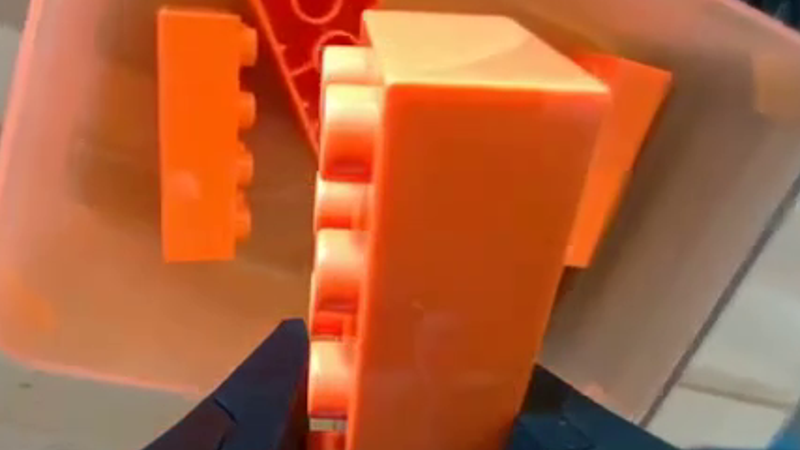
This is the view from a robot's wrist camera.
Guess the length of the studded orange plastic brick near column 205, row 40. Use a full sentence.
At its longest, the studded orange plastic brick near column 205, row 40 measures roughly 6.4 cm.

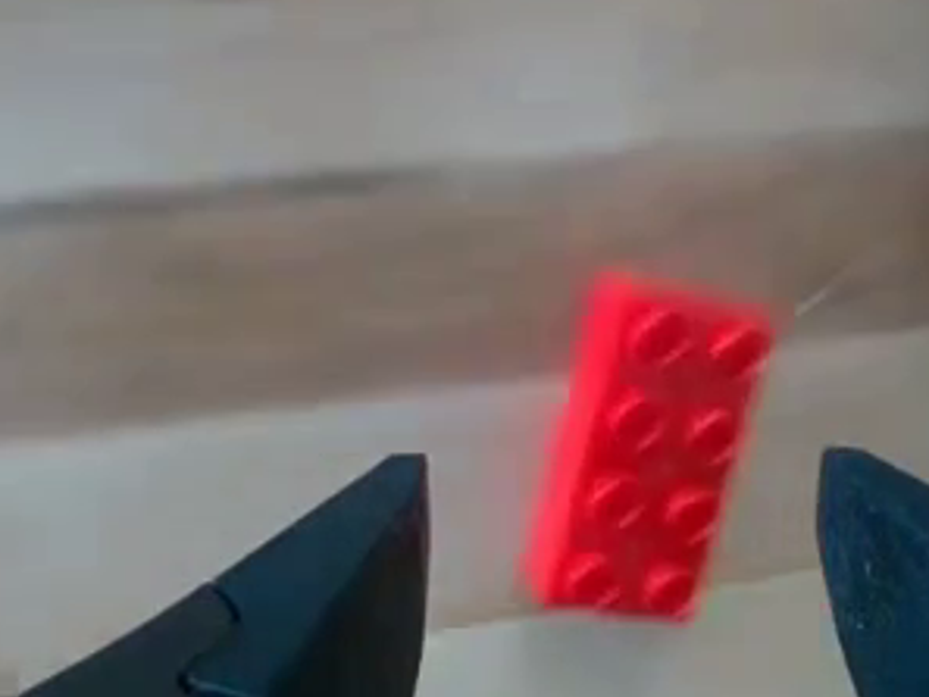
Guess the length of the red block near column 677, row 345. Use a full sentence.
At its longest, the red block near column 677, row 345 measures roughly 6.4 cm.

